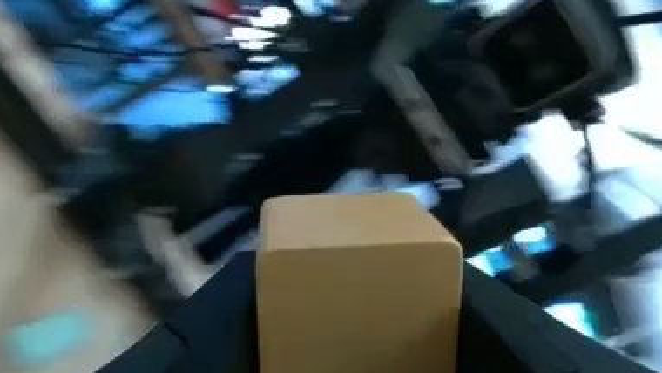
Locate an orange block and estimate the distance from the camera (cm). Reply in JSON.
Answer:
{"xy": [356, 305], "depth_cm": 7.8}

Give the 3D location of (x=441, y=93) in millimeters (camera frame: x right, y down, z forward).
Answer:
(49, -42, 259)

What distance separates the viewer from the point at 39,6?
91.87 inches

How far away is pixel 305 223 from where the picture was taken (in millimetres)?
88

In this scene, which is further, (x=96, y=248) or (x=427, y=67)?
(x=96, y=248)

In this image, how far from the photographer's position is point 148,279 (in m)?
0.64

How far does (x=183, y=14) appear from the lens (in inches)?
86.25

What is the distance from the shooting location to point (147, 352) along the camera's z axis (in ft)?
0.21

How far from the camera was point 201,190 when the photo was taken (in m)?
0.58

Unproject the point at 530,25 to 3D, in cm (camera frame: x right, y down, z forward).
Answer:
(8.8, -7.2, 25.7)

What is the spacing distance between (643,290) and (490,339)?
385.8cm

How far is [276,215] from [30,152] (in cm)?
54.1

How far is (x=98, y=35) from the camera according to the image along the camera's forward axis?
2.38 meters

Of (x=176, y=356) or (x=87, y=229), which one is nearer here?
(x=176, y=356)

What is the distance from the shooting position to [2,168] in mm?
503

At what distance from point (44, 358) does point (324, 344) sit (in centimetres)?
44.0

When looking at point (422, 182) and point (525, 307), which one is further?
point (422, 182)
